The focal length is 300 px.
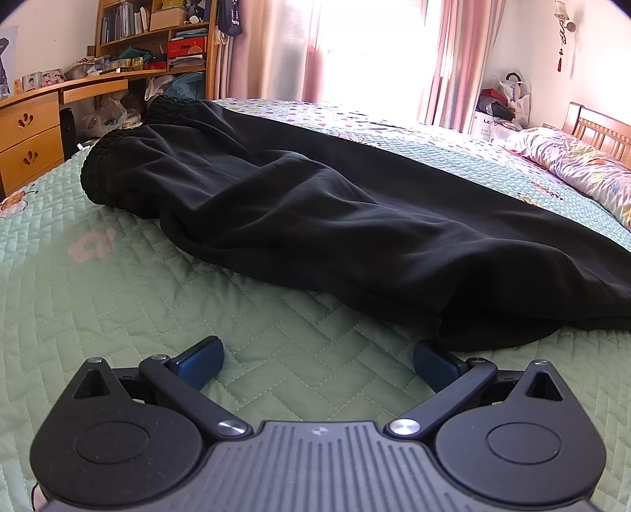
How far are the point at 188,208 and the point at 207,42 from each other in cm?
198.3

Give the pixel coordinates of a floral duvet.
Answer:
(571, 166)

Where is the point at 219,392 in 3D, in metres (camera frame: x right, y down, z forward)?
(-0.045, 0.053, 0.119)

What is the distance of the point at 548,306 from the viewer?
0.144 metres

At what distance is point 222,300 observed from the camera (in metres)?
0.166

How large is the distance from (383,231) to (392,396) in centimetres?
8.2

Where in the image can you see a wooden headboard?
(603,126)

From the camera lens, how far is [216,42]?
4.598 ft

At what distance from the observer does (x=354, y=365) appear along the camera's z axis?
140mm

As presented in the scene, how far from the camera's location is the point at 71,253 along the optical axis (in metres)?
0.180

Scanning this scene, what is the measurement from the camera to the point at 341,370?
137mm

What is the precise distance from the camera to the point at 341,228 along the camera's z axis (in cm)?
15.3

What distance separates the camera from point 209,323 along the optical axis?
0.150m

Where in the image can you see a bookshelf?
(157,35)

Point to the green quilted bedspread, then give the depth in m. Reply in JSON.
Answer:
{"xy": [118, 299], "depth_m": 0.152}

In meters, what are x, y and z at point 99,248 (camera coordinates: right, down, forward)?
(-0.179, -0.021, 0.191)

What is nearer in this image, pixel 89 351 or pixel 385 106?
pixel 89 351

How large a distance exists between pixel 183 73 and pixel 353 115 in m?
1.348

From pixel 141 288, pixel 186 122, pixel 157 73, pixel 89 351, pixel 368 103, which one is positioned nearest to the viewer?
pixel 89 351

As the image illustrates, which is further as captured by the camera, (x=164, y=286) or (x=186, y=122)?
(x=186, y=122)

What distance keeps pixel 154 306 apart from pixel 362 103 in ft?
7.548
